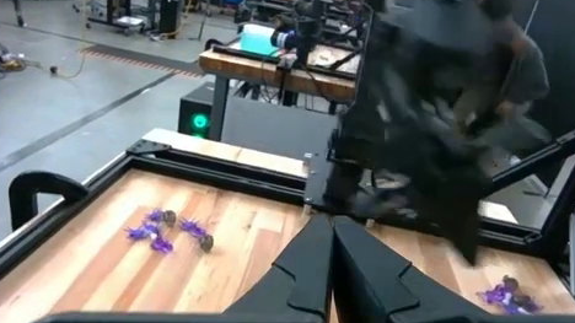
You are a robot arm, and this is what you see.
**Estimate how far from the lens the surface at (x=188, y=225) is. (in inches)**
22.5 in

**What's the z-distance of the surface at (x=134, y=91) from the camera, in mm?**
3646 mm

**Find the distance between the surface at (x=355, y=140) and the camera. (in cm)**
60.9 cm

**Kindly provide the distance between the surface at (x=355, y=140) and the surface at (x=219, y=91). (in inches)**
48.5 in

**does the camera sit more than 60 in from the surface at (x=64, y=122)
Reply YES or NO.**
YES

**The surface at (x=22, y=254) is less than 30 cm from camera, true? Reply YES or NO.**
NO

